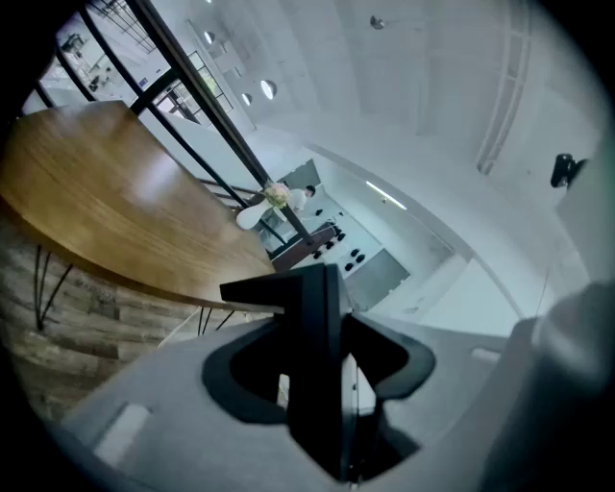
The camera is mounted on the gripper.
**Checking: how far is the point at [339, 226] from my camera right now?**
14.5 feet

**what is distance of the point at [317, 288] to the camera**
0.3 feet

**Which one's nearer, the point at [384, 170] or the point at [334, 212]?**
The point at [384, 170]

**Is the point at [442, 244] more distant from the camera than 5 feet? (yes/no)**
Yes

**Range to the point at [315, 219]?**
15.3 feet

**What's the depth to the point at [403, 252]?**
11.5 feet

